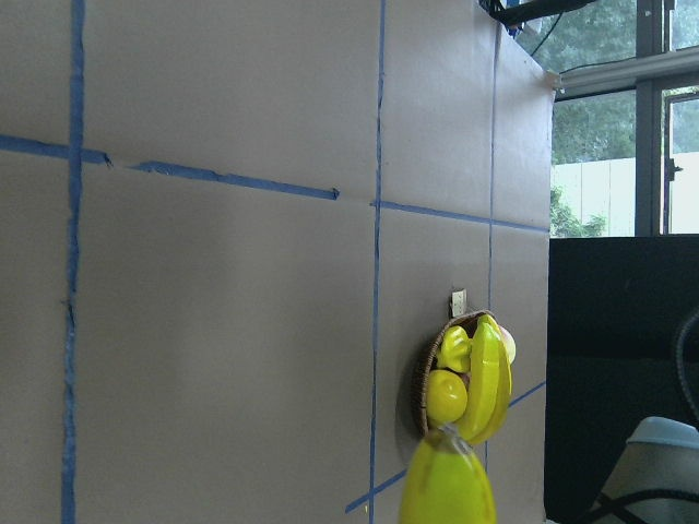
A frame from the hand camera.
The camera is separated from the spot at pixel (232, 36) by 48.2 centimetres.
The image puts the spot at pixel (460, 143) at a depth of 89.0 centimetres.
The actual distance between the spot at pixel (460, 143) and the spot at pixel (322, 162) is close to 38.4 centimetres.
